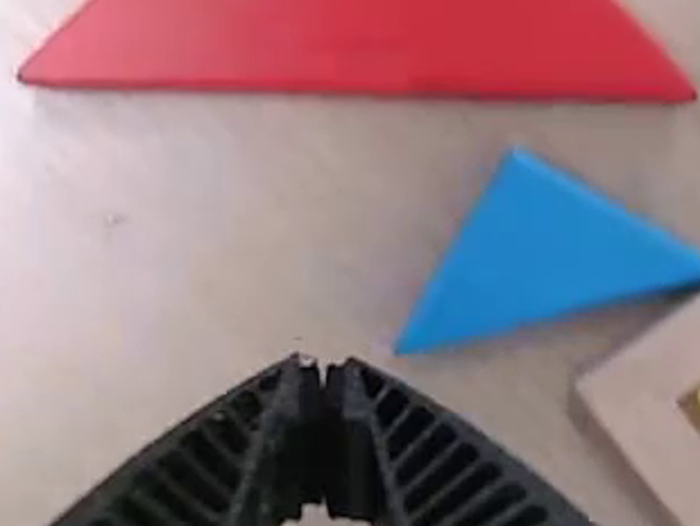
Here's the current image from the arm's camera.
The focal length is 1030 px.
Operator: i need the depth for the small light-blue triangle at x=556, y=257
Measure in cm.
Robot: ~14.6 centimetres.
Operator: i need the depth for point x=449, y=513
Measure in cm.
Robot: ~10.5 centimetres.
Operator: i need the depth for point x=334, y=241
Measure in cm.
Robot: ~15.5 centimetres.
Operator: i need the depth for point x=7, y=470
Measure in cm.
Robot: ~16.2 centimetres.
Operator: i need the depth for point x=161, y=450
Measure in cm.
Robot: ~11.0 centimetres.
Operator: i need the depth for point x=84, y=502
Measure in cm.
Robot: ~10.3 centimetres.
